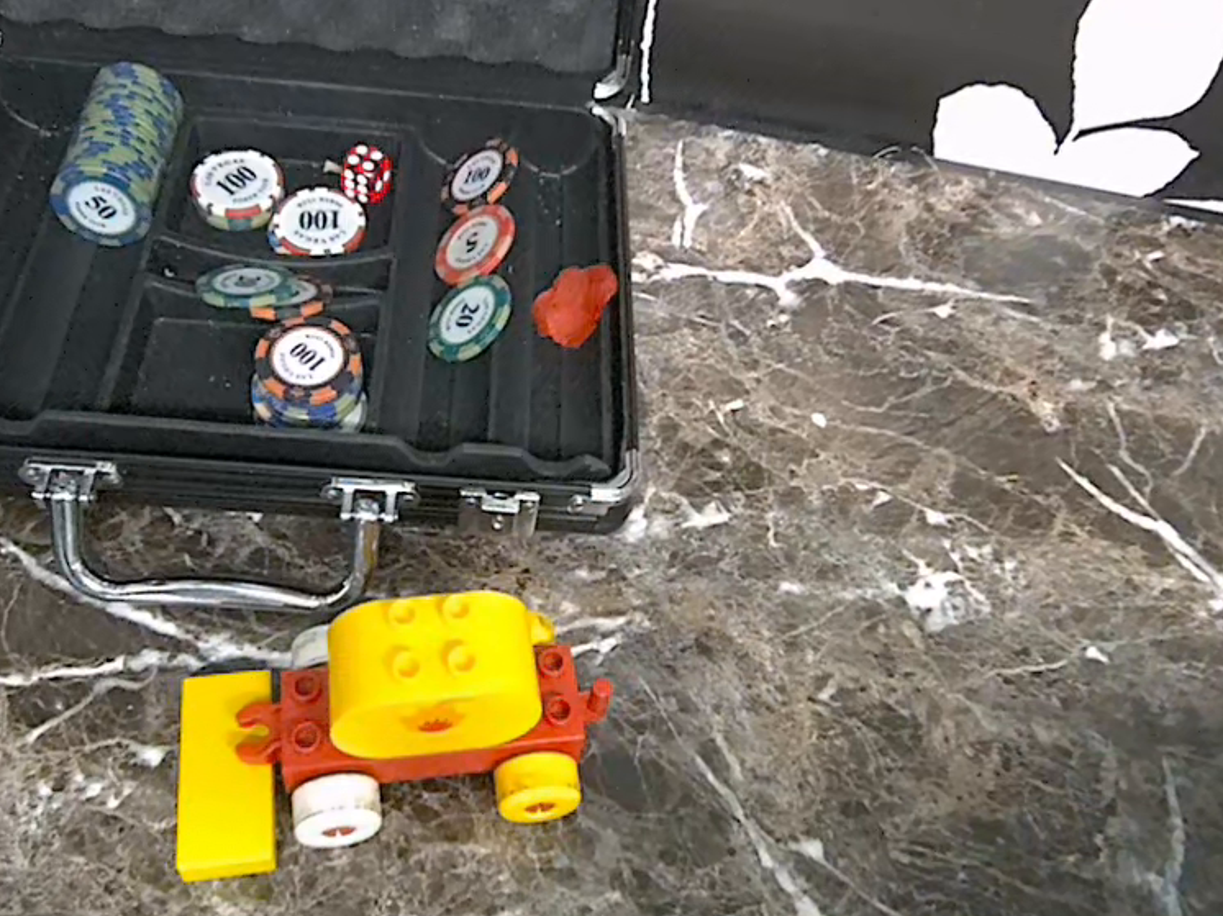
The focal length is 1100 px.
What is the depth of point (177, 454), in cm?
38.7
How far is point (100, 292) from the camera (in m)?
0.435
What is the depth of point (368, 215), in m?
0.490
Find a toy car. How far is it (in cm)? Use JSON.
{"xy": [413, 690], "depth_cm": 31.2}
